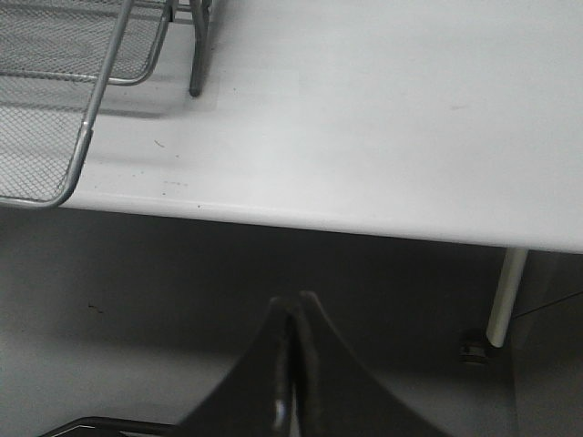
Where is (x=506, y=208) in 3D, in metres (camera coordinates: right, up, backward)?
(0.180, 0.000, -0.375)

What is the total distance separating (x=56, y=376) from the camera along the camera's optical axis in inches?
40.44

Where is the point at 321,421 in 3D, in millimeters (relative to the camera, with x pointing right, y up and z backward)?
(4, -29, -62)

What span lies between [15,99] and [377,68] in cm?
34.0

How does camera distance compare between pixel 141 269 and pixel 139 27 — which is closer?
pixel 139 27

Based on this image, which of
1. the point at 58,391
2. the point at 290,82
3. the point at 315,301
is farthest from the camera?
the point at 58,391

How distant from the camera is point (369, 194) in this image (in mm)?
381

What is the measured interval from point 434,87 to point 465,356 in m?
0.770

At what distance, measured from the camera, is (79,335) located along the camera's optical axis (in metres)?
1.062

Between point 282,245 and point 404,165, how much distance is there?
0.744 metres

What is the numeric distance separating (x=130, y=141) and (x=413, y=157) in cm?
25.0

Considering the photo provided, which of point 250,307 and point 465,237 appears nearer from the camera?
point 465,237

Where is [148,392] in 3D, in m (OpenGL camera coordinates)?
(-0.314, -0.413, -1.009)

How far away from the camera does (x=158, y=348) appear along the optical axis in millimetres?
1046

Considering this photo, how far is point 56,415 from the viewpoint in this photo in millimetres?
993

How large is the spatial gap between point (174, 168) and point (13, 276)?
955mm

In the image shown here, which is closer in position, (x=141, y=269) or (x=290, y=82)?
(x=290, y=82)

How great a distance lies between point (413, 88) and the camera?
1.389 feet

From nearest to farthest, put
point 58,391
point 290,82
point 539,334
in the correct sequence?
point 290,82, point 539,334, point 58,391

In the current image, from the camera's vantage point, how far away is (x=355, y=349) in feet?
3.367

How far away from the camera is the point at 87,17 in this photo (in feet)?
1.479

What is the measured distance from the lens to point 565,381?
702 mm

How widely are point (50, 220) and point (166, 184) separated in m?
0.935
